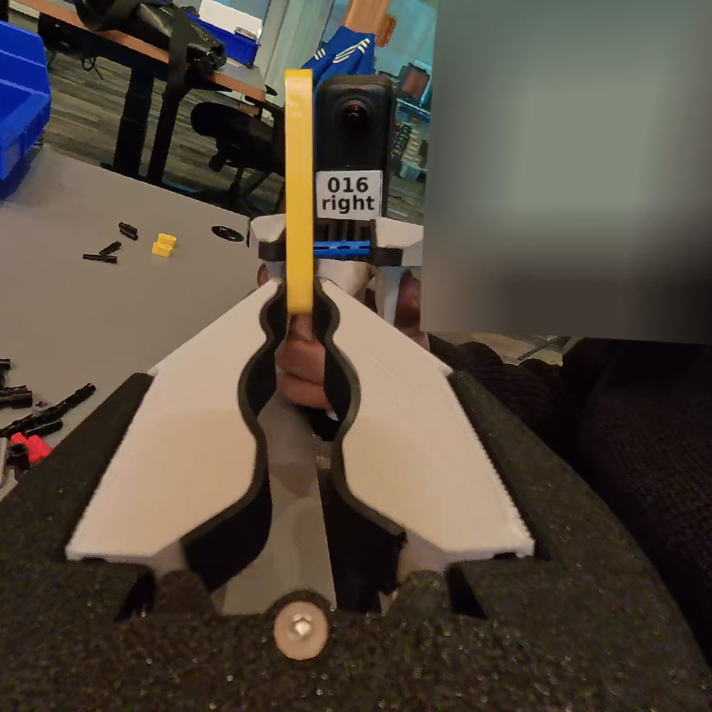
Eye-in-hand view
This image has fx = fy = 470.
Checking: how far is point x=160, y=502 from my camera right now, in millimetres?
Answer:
68 millimetres
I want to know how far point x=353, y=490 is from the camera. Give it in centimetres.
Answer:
7.4 centimetres
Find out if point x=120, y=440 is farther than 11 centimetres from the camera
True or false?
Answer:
False
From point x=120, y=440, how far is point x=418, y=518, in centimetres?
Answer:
5.0 centimetres
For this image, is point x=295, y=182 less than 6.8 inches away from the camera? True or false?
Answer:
True
